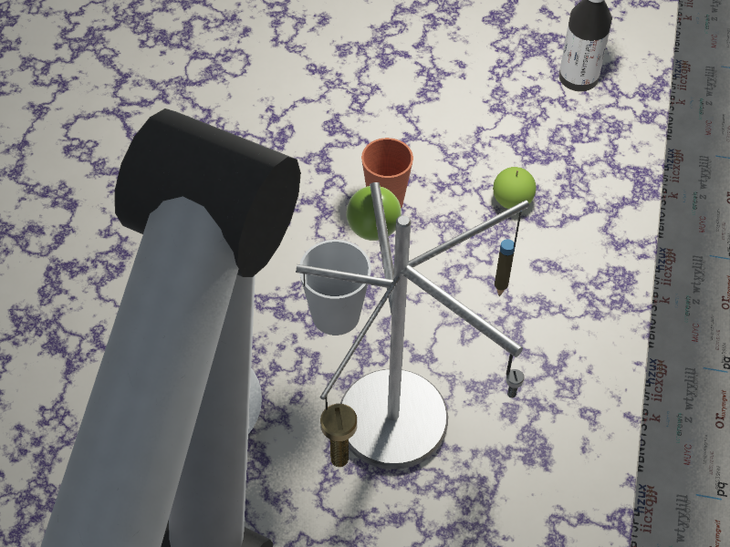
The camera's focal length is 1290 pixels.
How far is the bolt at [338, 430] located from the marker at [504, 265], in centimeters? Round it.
31
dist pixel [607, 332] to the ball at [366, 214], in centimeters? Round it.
43
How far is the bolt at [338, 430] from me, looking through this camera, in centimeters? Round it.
131
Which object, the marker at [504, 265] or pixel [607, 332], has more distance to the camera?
pixel [607, 332]
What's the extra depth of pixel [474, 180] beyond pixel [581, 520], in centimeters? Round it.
31
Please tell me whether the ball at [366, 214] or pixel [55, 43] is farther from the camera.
pixel [55, 43]
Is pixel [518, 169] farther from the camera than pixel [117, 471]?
yes
